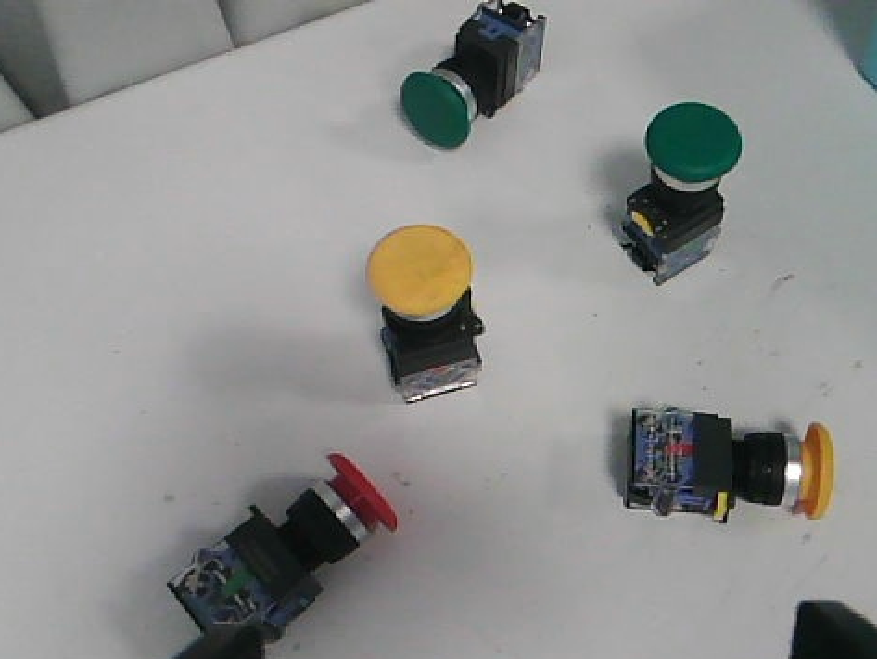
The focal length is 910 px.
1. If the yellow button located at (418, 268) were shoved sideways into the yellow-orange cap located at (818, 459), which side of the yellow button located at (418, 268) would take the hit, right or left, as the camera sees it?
Right
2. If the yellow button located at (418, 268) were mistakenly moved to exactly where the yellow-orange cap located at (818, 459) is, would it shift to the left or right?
Right
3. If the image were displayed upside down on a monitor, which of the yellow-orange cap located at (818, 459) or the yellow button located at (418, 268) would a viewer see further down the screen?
The yellow button
